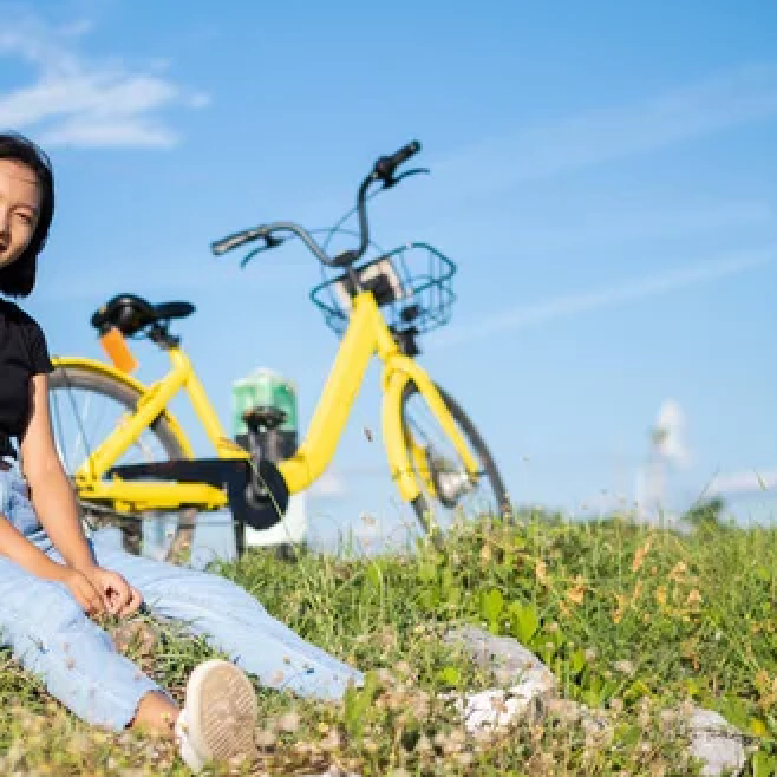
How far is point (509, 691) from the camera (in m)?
3.66
